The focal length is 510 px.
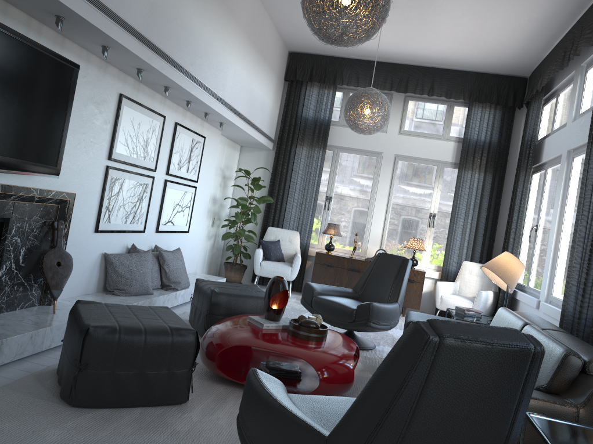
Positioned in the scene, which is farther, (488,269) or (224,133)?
(224,133)

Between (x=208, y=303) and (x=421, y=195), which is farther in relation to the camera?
(x=421, y=195)

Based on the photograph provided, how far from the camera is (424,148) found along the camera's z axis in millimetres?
6933

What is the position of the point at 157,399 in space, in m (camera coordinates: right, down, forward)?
(-0.66, 0.84, 2.49)

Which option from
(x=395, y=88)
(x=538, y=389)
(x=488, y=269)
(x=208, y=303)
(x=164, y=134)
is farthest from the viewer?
(x=395, y=88)

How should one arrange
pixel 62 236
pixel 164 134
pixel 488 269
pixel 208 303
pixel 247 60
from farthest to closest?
pixel 247 60 → pixel 164 134 → pixel 488 269 → pixel 208 303 → pixel 62 236

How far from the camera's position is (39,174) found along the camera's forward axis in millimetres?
3052

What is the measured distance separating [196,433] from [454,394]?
4.59 feet

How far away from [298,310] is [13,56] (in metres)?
3.82

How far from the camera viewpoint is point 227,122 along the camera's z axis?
5.46 metres

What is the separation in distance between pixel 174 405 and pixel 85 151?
1.99 metres

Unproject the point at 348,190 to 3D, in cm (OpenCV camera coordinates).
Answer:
(72, -44, 713)

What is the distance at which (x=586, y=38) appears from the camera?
4416 millimetres

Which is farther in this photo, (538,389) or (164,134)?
(164,134)

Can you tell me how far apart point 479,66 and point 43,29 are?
5.26 m

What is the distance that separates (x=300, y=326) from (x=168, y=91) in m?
2.30

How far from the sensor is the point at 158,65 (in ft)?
12.0

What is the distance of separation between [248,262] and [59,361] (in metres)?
4.70

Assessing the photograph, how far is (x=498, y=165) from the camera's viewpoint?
262 inches

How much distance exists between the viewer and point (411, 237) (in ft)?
21.5

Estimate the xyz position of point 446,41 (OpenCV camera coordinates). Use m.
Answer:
(1.73, -2.09, 5.88)

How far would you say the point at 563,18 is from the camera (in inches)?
190

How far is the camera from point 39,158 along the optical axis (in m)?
3.02
